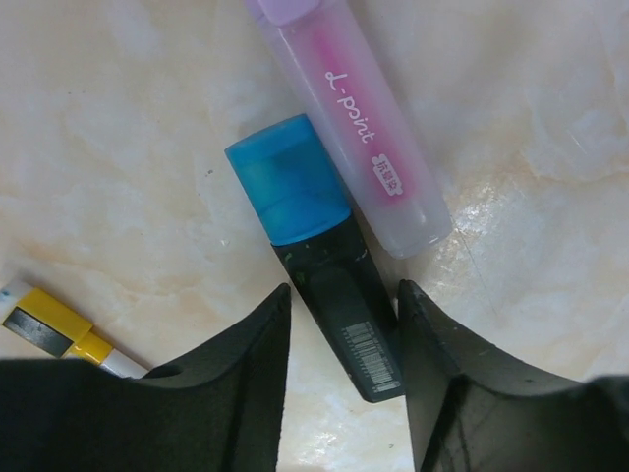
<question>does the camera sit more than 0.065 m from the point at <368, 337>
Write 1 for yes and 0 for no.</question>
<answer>1</answer>
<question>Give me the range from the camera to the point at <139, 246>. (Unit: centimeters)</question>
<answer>15.2 cm.</answer>
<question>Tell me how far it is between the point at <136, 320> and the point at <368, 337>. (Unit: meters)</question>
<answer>Around 0.088 m.</answer>
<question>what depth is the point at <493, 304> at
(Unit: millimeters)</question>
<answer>About 149 mm.</answer>
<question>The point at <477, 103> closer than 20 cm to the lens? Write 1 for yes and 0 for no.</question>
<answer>1</answer>
